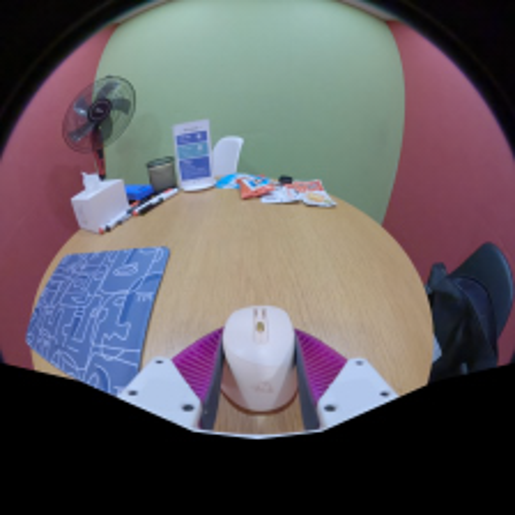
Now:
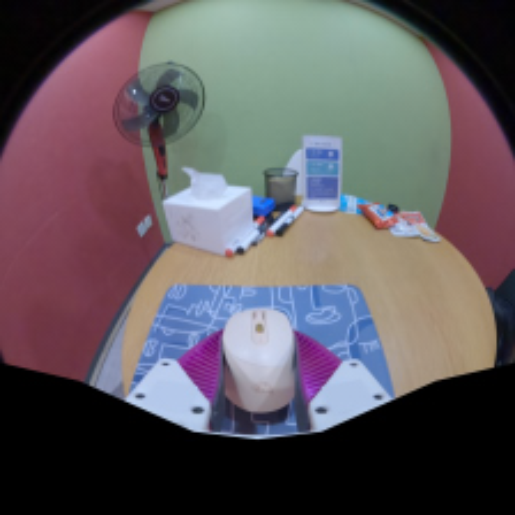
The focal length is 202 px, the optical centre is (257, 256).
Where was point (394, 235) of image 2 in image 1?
[262, 202]
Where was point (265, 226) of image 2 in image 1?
[135, 208]
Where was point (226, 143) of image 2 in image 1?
[160, 140]
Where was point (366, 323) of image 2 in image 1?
[153, 277]
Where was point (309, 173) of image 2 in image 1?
[180, 157]
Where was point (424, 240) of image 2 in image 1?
[308, 205]
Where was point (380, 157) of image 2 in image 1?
[313, 138]
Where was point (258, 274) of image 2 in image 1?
[109, 244]
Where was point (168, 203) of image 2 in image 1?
[74, 199]
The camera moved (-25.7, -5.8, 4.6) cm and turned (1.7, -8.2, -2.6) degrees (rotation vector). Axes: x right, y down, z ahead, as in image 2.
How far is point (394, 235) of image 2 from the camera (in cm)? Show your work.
In image 1: (262, 202)
Lens distortion: too large to triangulate
Estimated depth: about 41.5 cm
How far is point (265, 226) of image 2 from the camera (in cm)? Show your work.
In image 1: (135, 208)
Lens distortion: too large to triangulate
Estimated depth: about 42.6 cm
